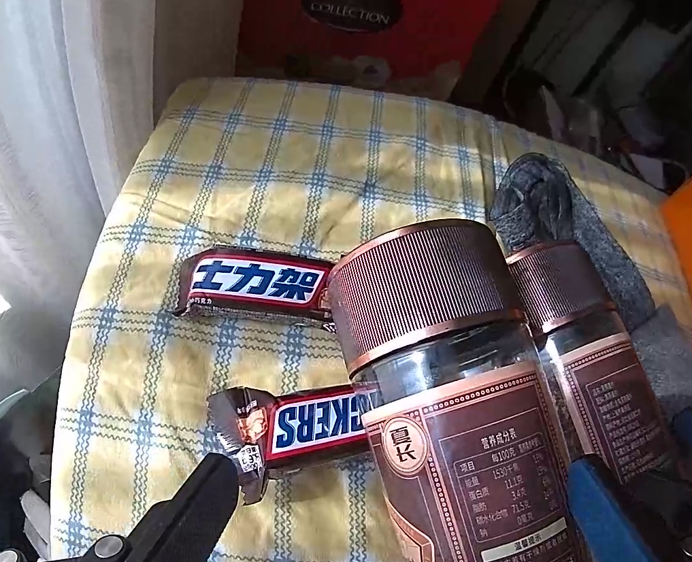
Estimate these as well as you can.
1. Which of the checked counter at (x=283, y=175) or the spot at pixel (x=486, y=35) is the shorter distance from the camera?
Of the checked counter at (x=283, y=175) and the spot at pixel (x=486, y=35), the one in front from the camera's view is the checked counter at (x=283, y=175).
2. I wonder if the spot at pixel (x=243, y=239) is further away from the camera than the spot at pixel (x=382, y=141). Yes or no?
no
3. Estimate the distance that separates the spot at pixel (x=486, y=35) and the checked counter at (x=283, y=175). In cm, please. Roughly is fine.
As the crow flies, the spot at pixel (x=486, y=35) to the checked counter at (x=283, y=175) is 49 cm.
